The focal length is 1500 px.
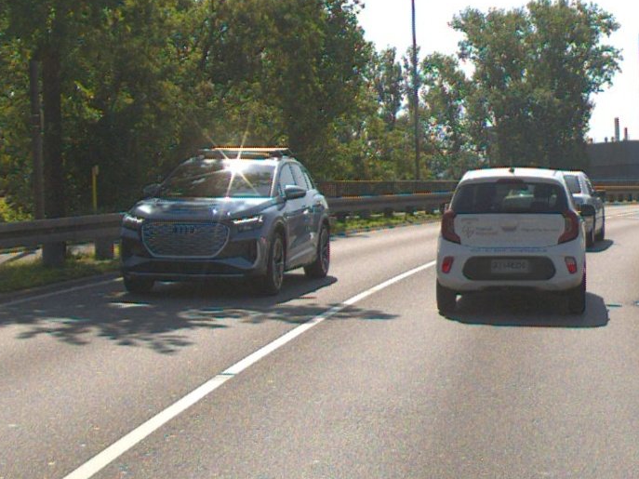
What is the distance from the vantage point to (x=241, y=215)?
59.6 ft

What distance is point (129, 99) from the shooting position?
39.4 m

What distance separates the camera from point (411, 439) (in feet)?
28.0

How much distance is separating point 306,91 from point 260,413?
30.6 metres

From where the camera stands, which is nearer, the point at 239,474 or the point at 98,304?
the point at 239,474

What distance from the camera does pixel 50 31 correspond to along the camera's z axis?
22586mm

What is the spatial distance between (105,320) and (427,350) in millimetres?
3880

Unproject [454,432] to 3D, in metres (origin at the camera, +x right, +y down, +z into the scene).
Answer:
(0.78, 1.06, 8.67)

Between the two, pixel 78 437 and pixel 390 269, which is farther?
pixel 390 269

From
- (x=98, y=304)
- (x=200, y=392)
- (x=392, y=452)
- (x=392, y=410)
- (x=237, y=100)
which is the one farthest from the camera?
(x=237, y=100)

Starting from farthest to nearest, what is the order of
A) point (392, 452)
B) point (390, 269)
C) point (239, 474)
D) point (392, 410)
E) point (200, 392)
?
point (390, 269) → point (200, 392) → point (392, 410) → point (392, 452) → point (239, 474)

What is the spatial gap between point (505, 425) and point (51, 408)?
2.83 meters

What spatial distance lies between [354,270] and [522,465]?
1401cm

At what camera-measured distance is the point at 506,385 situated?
10546mm

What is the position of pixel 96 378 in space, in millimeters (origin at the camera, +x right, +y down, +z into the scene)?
(-1572, 933, 10968)

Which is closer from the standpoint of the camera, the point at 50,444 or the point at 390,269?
the point at 50,444

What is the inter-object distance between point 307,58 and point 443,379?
92.3 ft

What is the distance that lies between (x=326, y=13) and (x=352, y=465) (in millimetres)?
31733

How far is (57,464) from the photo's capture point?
7.92 meters

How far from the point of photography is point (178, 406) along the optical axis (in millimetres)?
9738

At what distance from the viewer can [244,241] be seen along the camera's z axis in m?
18.1

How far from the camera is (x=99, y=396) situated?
10.1 metres

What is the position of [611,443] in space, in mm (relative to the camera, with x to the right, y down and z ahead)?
(1634, 1093, 8356)
